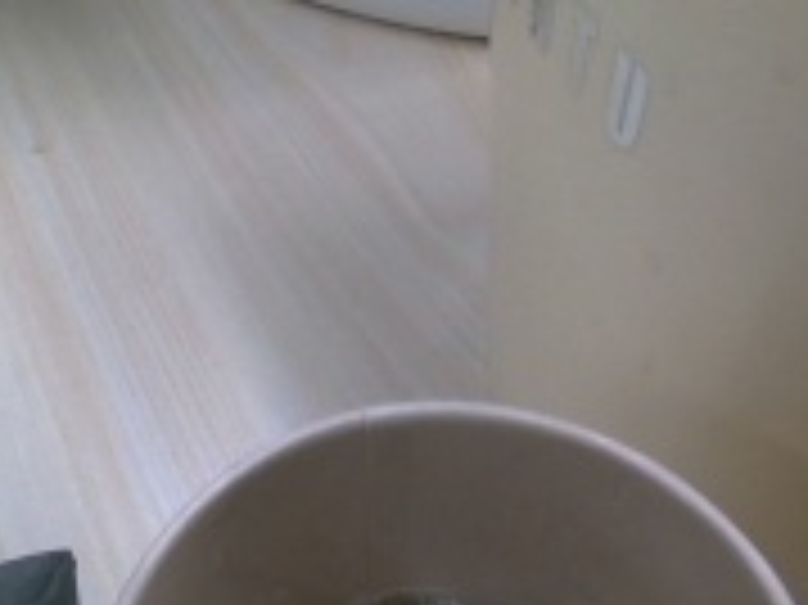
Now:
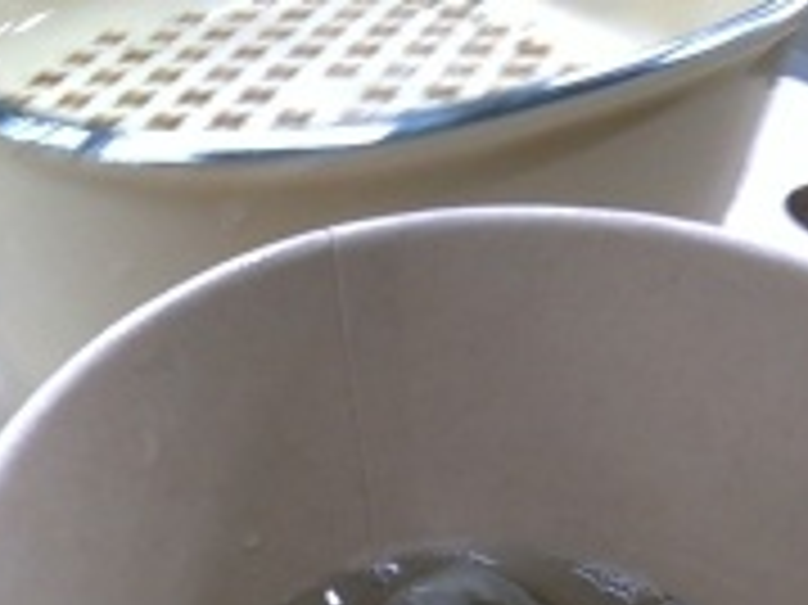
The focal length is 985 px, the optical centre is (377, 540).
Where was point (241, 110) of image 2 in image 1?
out of view
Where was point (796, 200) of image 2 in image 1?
out of view
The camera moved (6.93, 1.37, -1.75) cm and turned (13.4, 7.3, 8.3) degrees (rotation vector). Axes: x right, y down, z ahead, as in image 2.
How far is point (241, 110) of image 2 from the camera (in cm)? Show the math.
In image 1: out of view, so can't triangulate
Depth ≈ 17.5 cm
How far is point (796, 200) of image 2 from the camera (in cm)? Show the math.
In image 1: out of view, so can't triangulate
Depth ≈ 36.2 cm
